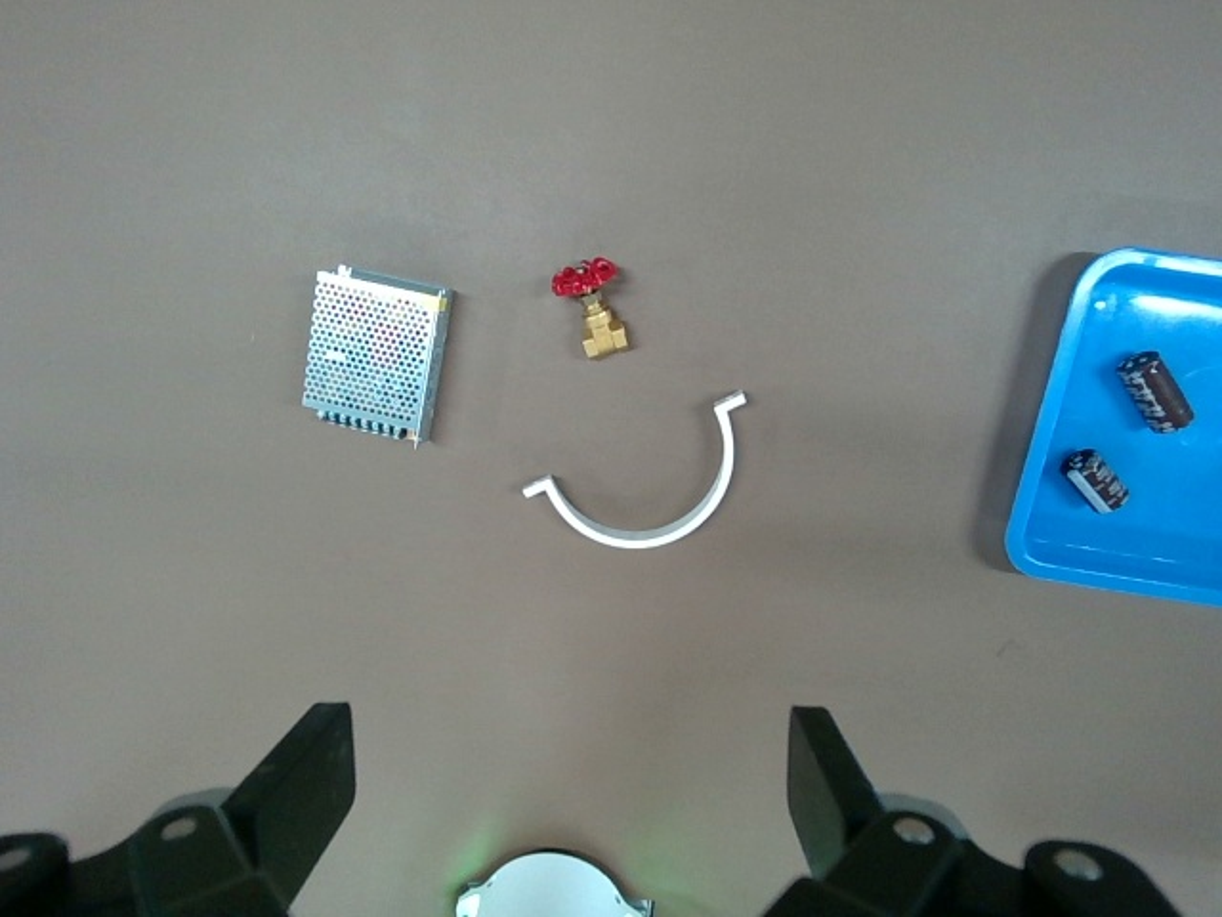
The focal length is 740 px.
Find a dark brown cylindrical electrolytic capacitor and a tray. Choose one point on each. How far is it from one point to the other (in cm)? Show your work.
Dark brown cylindrical electrolytic capacitor: at (1152, 386), depth ~ 56.6 cm
Tray: at (1138, 300), depth ~ 57.8 cm
Gap across the image ~ 6.9 cm
Depth gap = 57.8 - 56.6 = 1.2 cm
Straight-line distance = sqrt(gap across the image**2 + depth gap**2) = sqrt(6.9**2 + 1.2**2) = 7.0 cm
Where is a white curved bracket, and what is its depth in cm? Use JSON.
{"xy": [600, 533], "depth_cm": 62.8}
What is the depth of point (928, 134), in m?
0.56
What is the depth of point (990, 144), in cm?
56.2
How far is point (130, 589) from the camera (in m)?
0.69
